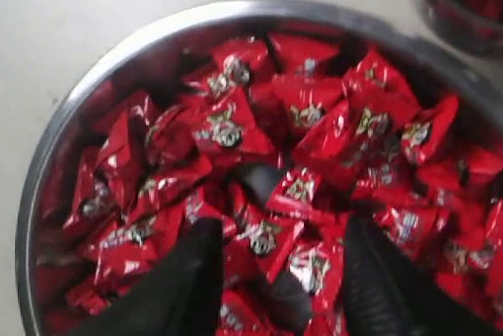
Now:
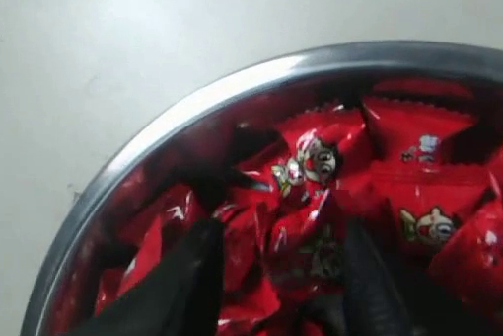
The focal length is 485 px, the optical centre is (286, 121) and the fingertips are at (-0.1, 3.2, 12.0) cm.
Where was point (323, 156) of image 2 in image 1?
[241, 71]
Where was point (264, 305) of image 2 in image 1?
[201, 170]
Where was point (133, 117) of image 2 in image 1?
[98, 42]
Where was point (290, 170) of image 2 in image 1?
[220, 81]
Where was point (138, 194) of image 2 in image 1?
[107, 98]
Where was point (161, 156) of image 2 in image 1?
[124, 72]
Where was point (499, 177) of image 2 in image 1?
[348, 85]
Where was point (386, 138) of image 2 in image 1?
[283, 60]
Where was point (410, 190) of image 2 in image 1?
[297, 94]
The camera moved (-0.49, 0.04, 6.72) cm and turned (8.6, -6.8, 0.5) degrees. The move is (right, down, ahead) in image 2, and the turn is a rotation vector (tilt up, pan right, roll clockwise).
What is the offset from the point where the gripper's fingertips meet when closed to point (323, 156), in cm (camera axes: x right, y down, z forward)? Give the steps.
In image 1: (241, 71)
Lens distortion: small
With the camera's turn undone = (241, 71) rotated by (-8.6, 6.8, -0.5) degrees = (299, 144)
Disparity in x = 299 − 323 = -24 px
Pixels from centre = 299 − 286 = 13 px
Depth = (focal length × move right − pixels from centre × move ahead) / disparity = (485 × (-0.49) − 13 × 6.72) / (-24) = (-237.65 − 87.36) / (-24) = -325.01 / (-24) = 13.5 cm
Right of the camera = (x − centre x) × depth / focal length = (323 − 286) × 13.5 / 485 = 1.0 cm
Down from the camera = (y − centre y) × depth / focal length = (156 − 121) × 13.5 / 485 = 1.0 cm
From the fingertips = (right, down, depth) − fingertips = (1.0, 1.0, 13.5) − (-0.1, 3.2, 12.0) = (1.1, -2.2, 1.5) cm
Would the fingertips close on that exact spot? no
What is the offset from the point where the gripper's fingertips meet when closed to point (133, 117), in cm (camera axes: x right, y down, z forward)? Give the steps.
In image 1: (98, 42)
Lens distortion: small
With the camera's turn undone = (98, 42) rotated by (-8.6, 6.8, -0.5) degrees = (163, 118)
Disparity in x = 163 − 133 = 30 px
Pixels from centre = 163 − 286 = -123 px
Depth = (focal length × move right − pixels from centre × move ahead) / disparity = (485 × (-0.49) − (-123) × 6.72) / 30 = (-237.65 − (-826.56)) / 30 = 588.91 / 30 = 19.6 cm
Right of the camera = (x − centre x) × depth / focal length = (133 − 286) × 19.6 / 485 = -6.2 cm
Down from the camera = (y − centre y) × depth / focal length = (117 − 121) × 19.6 / 485 = -0.2 cm
From the fingertips = (right, down, depth) − fingertips = (-6.2, -0.2, 19.6) − (-0.1, 3.2, 12.0) = (-6.1, -3.4, 7.6) cm
Would the fingertips close on that exact spot? no
